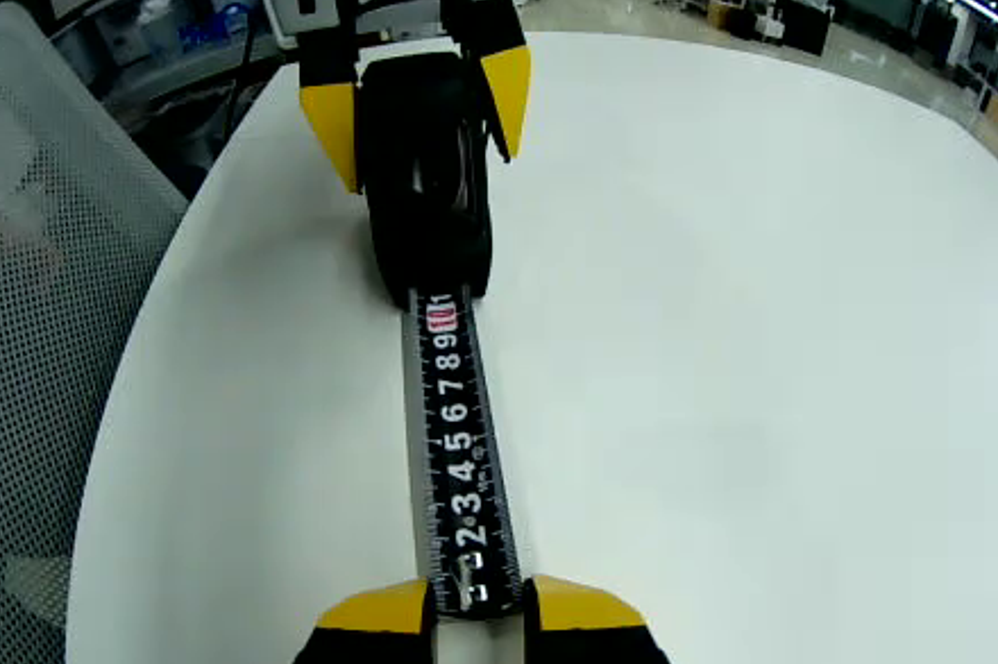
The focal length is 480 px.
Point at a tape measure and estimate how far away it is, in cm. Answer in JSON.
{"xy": [472, 572], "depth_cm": 11.8}
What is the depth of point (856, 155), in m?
0.305
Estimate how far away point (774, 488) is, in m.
0.140
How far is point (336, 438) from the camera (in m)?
0.157
